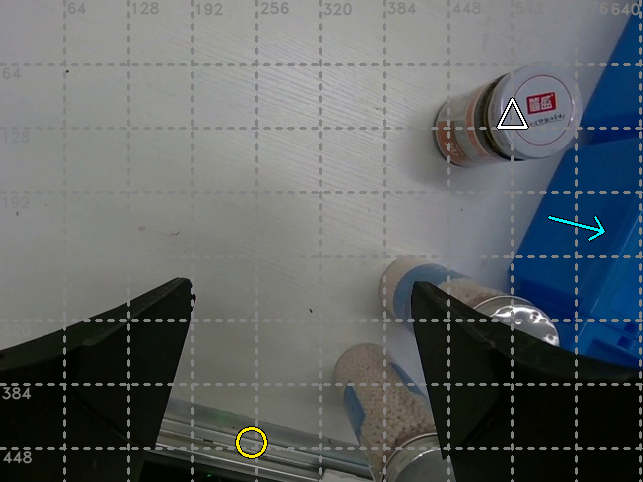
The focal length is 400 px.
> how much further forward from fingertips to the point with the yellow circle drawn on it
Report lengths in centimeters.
0.5
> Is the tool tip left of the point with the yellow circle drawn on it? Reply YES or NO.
NO.
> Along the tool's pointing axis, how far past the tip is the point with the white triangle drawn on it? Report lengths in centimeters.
14.2
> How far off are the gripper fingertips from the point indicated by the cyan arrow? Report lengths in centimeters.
25.0
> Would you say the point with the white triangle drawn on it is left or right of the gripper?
right
